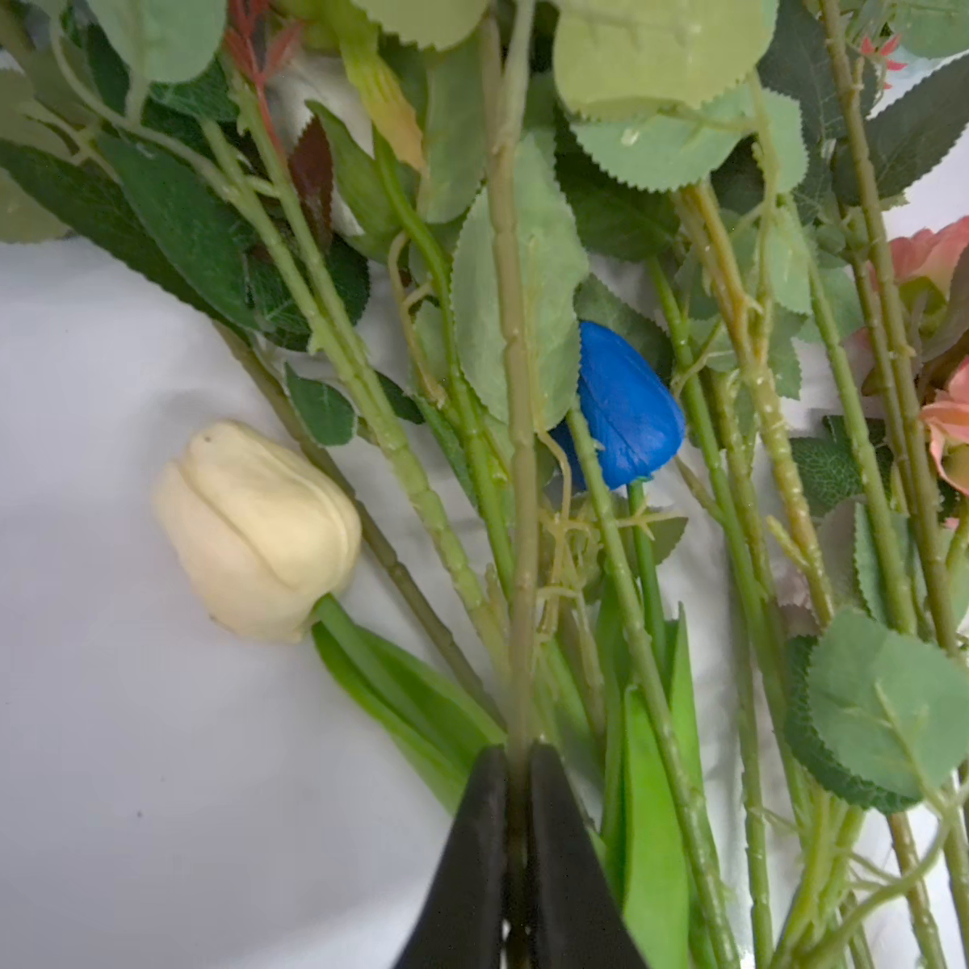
So how far away from us is the blue tulip near (632, 412) in this picture? (in centimeters) Round it. Write numbers in words.
thirteen centimetres
How far should the jaws open to grab the blue tulip near (632, 412)? (in centimeters) Round it. Write numbers in words.
two centimetres
What's your best estimate of how long the blue tulip near (632, 412) is? (in centimeters) Round it. Write numbers in words.
four centimetres
